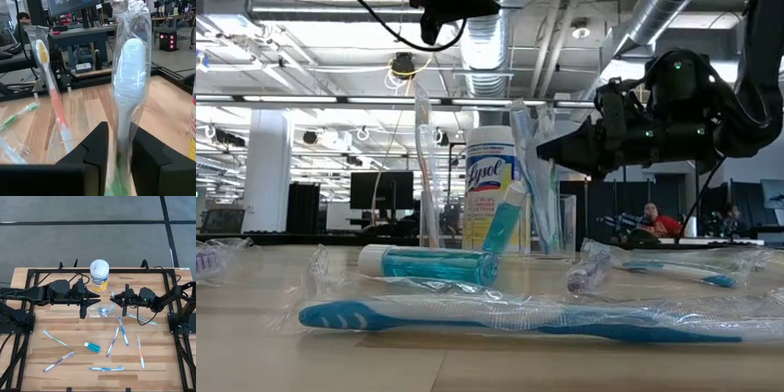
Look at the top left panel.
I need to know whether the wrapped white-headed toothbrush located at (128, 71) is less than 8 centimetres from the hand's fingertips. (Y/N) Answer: Y
